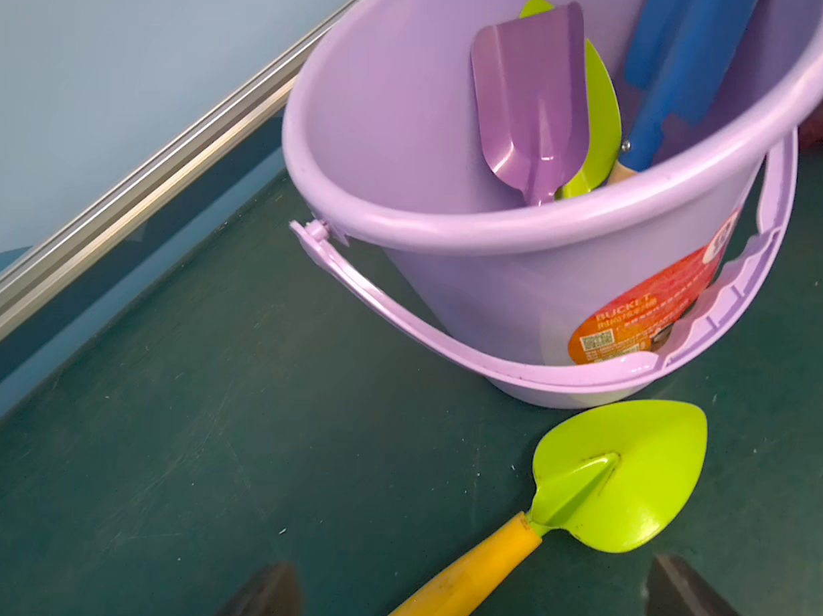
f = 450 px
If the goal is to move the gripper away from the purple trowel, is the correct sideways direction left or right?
Left
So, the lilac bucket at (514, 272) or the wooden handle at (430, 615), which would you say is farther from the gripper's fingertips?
The wooden handle
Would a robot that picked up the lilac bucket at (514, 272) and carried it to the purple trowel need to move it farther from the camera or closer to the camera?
Farther
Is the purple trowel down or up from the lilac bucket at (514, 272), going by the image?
Up
